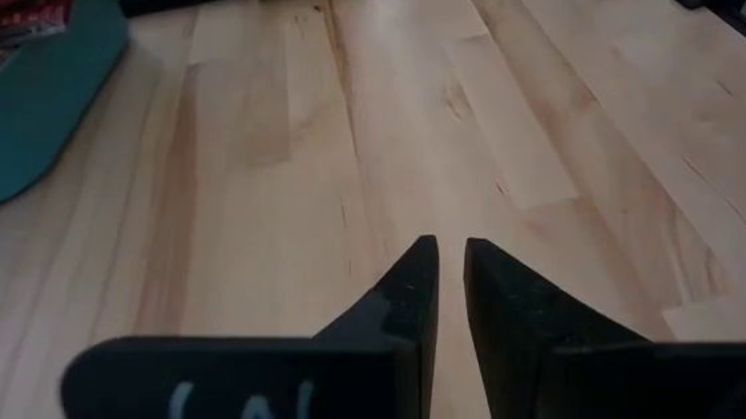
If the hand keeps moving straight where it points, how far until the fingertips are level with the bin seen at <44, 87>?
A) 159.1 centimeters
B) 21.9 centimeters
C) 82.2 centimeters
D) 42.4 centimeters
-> B)
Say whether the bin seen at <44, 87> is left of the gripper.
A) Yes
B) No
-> A)
